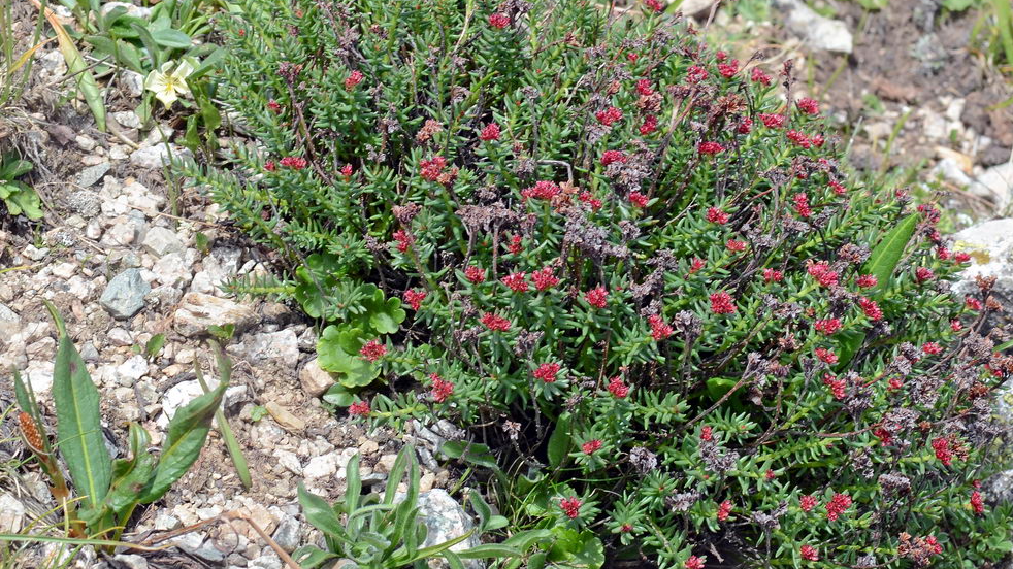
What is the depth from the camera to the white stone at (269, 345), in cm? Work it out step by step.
Opposite edges: (245, 347), (299, 347)
True span parallel to the image plane: about 16.7 cm
Apparent span = 299 - 245 = 54 px
Focal length: about 1080 px
Depth = focal length * true span / apparent span = 1080 * 16.7 / 54 = 334.0 cm
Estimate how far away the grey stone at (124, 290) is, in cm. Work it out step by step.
Opposite edges: (100, 304), (139, 269)
True span parallel to the image plane: about 15.8 cm
Apparent span = sqrt((139 - 100)^2 + (304 - 269)^2) = 52 px
Depth = focal length * true span / apparent span = 1080 * 15.8 / 52 = 328.2 cm
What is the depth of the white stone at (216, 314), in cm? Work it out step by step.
Opposite edges: (173, 316), (259, 316)
True span parallel to the image plane: about 26.2 cm
Apparent span = 259 - 173 = 86 px
Depth = focal length * true span / apparent span = 1080 * 26.2 / 86 = 329.0 cm
